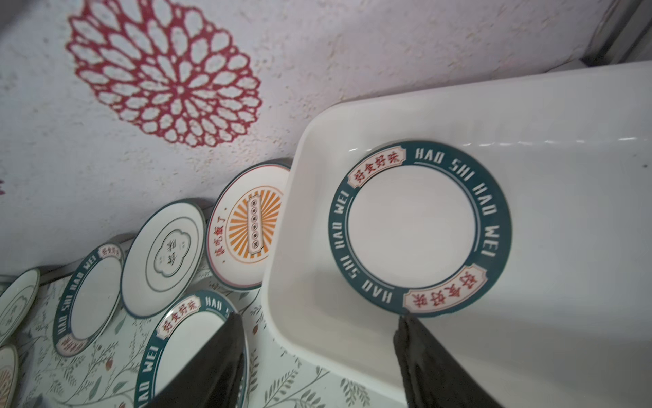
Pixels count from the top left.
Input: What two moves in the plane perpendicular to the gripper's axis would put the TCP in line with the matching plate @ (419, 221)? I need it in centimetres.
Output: right 10.8; down 4.6
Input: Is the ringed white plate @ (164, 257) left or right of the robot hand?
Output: left
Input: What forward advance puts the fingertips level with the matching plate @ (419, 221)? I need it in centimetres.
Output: 15.0
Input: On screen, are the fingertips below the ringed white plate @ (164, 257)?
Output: Yep.
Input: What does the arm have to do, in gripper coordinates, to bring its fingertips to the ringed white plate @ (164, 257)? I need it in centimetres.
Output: left 27.0; down 17.1; forward 24.7
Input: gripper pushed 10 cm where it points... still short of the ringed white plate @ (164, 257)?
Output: Yep.
